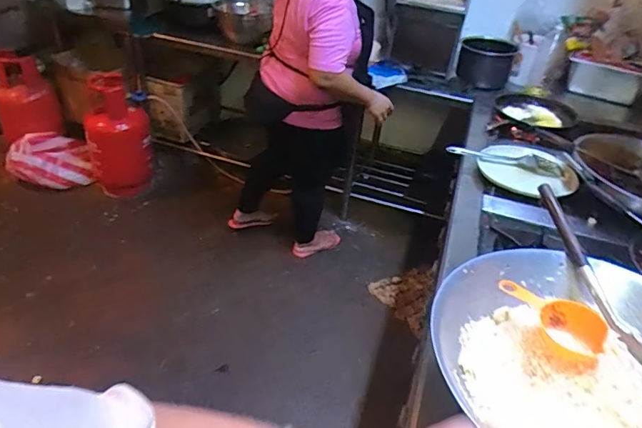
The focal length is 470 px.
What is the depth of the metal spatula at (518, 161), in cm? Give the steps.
Endpoints: (448, 146), (564, 173)
Physical size ≈ 34.9 cm
Apparent size = √((564 − 448)² + (173 − 146)²) = 119 px
Distance = focal length × physical size / apparent size = 470 × 34.9 / 119 = 137.8 cm
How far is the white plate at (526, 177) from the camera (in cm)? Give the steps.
Endpoints: (475, 158), (579, 184)
Physical size ≈ 30.6 cm
Apparent size = √((579 − 475)² + (184 − 158)²) = 107 px
Distance = focal length × physical size / apparent size = 470 × 30.6 / 107 = 134.4 cm
